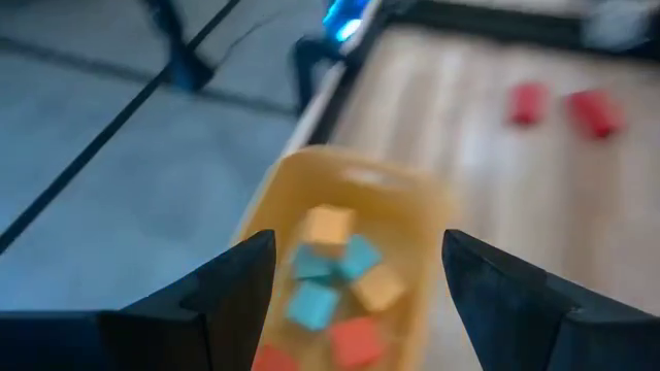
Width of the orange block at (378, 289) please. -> 3.3 cm
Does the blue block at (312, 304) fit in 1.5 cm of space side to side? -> No
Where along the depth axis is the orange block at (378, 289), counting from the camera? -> 24.5 cm
